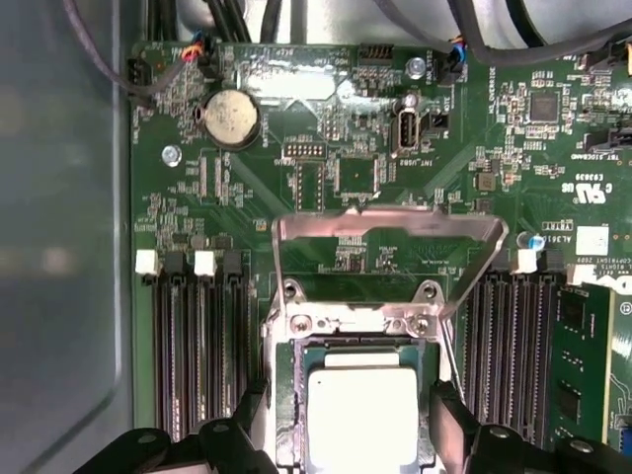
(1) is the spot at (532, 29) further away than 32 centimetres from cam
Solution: no
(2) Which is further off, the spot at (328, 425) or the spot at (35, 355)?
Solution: the spot at (328, 425)
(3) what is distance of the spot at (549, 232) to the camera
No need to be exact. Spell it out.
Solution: sixteen centimetres
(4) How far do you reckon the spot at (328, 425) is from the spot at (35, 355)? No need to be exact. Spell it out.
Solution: ten centimetres
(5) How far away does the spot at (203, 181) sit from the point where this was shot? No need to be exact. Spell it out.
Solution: fifteen centimetres
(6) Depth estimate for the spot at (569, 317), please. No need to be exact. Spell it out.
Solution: fourteen centimetres
